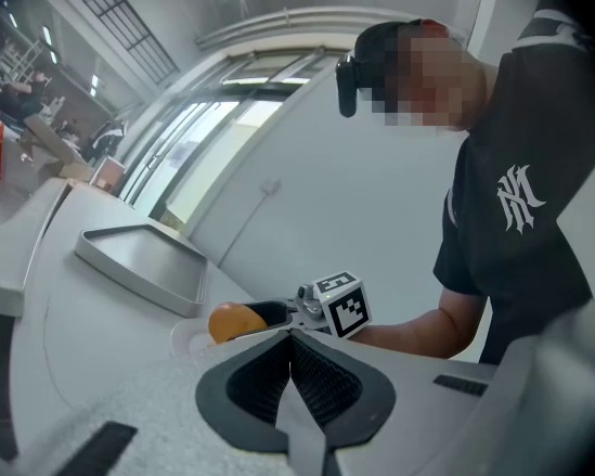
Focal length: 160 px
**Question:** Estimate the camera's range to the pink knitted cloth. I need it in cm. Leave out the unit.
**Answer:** Not in the image.

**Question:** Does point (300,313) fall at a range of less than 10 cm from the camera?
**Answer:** Nope.

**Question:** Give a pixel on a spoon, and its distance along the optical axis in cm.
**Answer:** Spoon not found.

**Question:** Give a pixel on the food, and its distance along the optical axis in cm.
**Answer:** (235,322), 18.1 cm

